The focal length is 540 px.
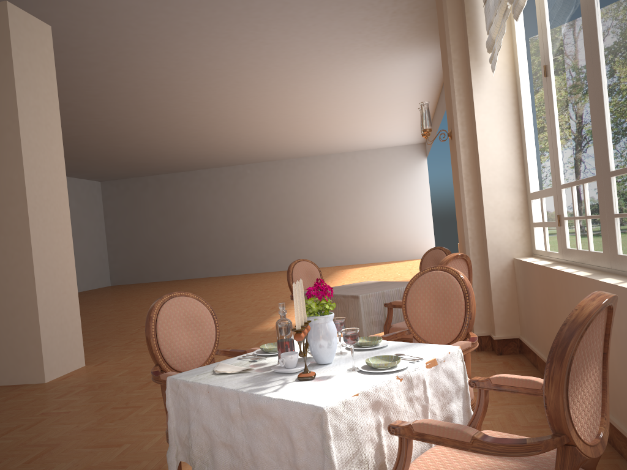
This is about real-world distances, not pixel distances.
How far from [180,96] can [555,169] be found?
8.14 m

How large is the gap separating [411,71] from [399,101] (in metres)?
2.25

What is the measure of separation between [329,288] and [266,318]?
20.3 ft

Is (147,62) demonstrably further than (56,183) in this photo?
Yes

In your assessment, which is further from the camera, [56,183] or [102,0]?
[102,0]

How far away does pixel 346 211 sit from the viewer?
1931 cm

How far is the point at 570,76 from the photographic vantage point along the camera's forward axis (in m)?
3.17

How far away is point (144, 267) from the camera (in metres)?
20.6

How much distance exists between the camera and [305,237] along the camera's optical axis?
1958 cm

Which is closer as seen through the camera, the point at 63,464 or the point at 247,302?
the point at 63,464

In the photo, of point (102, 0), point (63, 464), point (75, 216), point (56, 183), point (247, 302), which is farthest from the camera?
point (75, 216)

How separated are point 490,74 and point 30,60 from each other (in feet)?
14.3

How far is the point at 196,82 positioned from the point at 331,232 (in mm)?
10584

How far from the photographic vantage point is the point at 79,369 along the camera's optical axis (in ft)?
18.4

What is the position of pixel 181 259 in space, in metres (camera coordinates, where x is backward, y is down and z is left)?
(-20.32, 0.68, 4.94)

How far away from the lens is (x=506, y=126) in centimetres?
447

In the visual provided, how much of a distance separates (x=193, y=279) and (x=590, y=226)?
1747cm

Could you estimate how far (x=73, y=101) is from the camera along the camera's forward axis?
9899mm

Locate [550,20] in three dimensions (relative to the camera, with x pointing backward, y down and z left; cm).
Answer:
(-344, -140, -150)

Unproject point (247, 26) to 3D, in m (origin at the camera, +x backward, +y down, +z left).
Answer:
(-7.20, -2.86, 0.87)

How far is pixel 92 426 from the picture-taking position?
12.0ft

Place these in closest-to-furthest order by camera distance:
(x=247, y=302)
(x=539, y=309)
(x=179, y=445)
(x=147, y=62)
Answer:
(x=179, y=445) < (x=539, y=309) < (x=147, y=62) < (x=247, y=302)

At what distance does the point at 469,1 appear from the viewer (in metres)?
4.49
